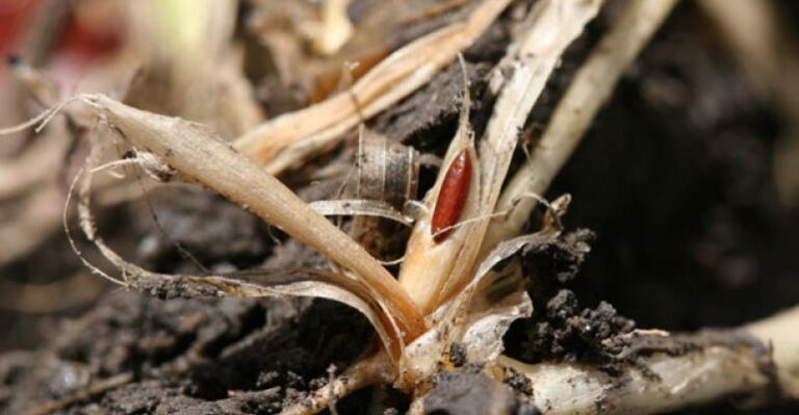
> Less than 15 cm from the camera: is that where the orange insect larva at (452, 196) is?
yes
> In the actual world, the dried leaf sheath at (254, 195) is how far from the orange insect larva at (452, 196)? Use a full sentence.
From the dried leaf sheath at (254, 195) to the orange insect larva at (452, 196) it is 0.9 cm.
> how far away is the spot at (320, 171) from the camera in this shot
Use a full sentence.
The z-distance from the camera to the spot at (320, 171) is 6.8 cm.
